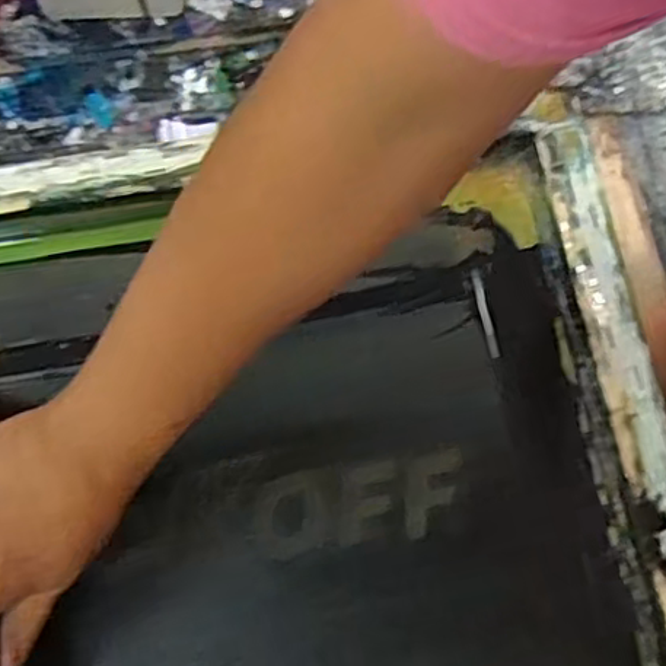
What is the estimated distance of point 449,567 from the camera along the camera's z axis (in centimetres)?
49.0

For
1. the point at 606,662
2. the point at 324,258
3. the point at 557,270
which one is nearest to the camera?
the point at 324,258

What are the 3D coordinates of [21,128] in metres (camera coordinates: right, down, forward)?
(-0.208, -0.136, 0.563)

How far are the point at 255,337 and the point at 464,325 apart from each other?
0.621 ft

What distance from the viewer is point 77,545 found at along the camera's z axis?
0.405 meters

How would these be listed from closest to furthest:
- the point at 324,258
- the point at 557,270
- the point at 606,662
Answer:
the point at 324,258 → the point at 606,662 → the point at 557,270

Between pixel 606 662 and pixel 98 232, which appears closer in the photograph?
pixel 606 662

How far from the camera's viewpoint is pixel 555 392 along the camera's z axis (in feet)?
1.690

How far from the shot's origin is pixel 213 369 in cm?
38.5

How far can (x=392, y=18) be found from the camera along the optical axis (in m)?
0.295

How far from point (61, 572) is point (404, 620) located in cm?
19.1

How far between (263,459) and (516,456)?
5.77 inches

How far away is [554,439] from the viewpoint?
50.8cm

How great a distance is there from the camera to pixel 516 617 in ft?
1.587

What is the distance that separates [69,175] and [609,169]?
1.144ft

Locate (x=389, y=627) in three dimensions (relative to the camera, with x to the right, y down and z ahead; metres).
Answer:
(0.031, 0.163, 0.481)

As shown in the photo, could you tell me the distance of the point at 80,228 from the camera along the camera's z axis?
1.762 ft

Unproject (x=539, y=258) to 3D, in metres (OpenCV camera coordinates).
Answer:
(0.128, -0.046, 0.544)

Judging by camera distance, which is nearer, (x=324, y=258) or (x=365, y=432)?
(x=324, y=258)

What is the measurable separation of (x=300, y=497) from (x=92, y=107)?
0.294 meters

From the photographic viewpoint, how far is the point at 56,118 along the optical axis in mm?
566

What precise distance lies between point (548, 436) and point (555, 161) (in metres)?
0.163
